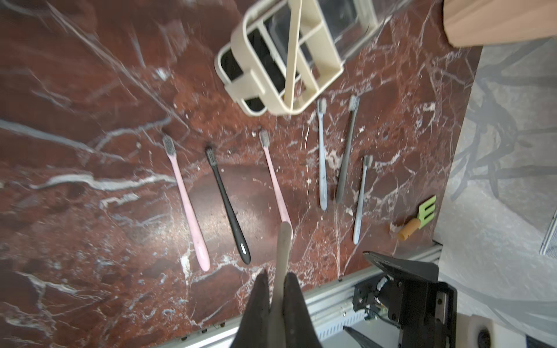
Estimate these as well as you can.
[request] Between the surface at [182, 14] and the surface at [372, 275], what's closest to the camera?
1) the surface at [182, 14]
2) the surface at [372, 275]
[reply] 1
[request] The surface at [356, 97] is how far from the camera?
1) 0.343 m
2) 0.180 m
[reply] 1
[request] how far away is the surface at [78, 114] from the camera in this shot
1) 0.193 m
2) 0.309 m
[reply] 1
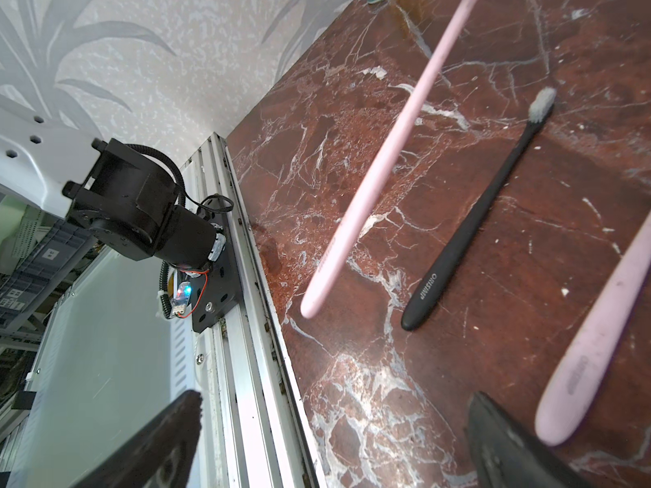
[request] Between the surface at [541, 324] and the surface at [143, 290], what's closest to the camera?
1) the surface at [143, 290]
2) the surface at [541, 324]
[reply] 2
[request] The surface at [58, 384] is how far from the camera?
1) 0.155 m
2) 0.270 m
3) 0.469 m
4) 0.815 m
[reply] 3
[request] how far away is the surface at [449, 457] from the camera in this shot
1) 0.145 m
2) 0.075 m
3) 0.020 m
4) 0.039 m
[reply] 1
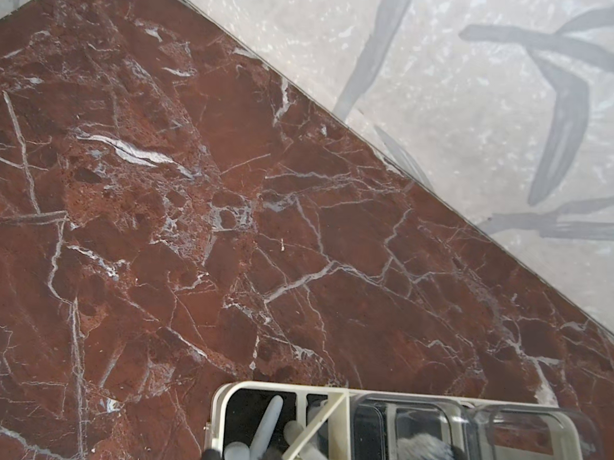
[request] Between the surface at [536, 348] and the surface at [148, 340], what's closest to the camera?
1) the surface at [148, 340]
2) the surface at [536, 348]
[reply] 1
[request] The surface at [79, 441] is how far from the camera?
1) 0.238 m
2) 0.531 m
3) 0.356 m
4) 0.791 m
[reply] 1
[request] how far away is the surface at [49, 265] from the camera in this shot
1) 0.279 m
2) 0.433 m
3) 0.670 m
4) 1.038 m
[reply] 1
